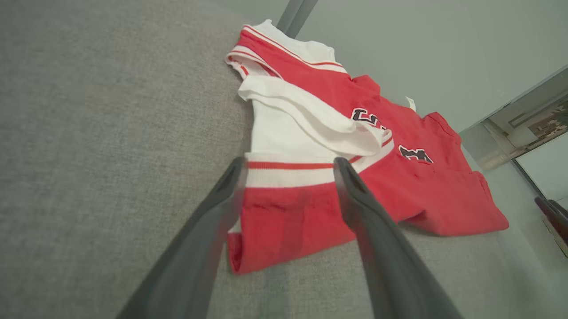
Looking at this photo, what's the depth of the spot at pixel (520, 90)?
approx. 85.5 centimeters
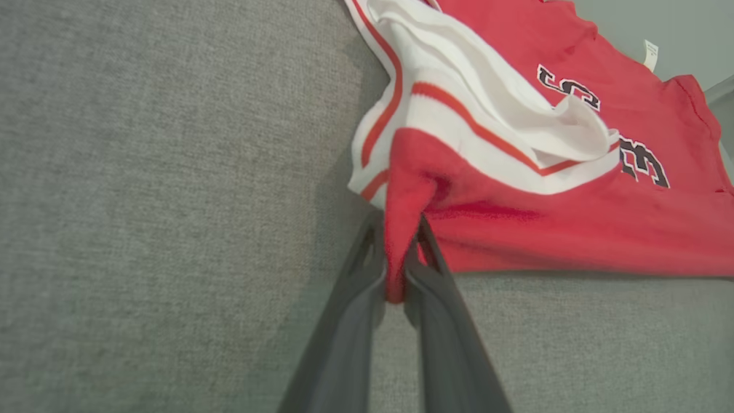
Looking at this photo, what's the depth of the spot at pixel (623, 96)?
approx. 29.2 centimeters
